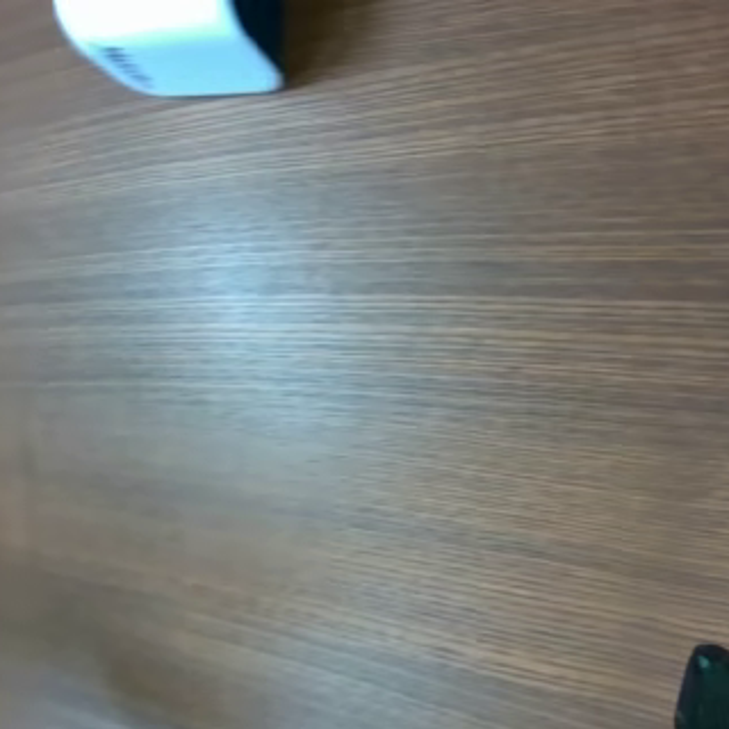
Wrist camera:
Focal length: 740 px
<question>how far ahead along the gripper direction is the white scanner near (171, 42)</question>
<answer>0.26 metres</answer>
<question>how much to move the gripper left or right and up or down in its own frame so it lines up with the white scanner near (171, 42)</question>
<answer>left: 0.06 metres, up: 0.08 metres</answer>
